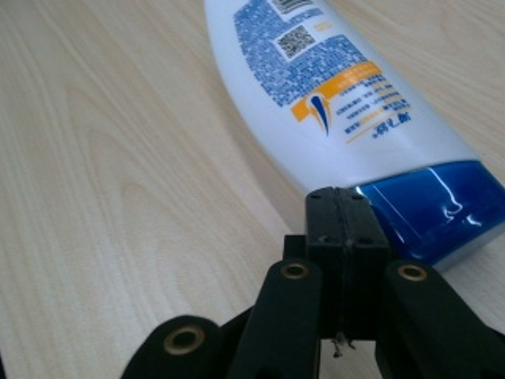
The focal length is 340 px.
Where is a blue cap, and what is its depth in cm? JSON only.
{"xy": [445, 207], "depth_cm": 10.5}
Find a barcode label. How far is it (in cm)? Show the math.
Pixel: (295, 41)
Edges: (283, 49), (308, 33)
Span in the image = sqrt((308 - 283)^2 + (49 - 33)^2) = 30 px
Real span ≈ 1.2 cm
Depth = focal length * real span / span in the image = 340 * 1.2 / 30 = 13.6 cm
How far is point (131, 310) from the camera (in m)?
0.129
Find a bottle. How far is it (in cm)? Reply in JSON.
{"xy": [349, 130], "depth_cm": 11.9}
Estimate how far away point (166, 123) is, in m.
0.171
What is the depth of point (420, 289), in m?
0.065
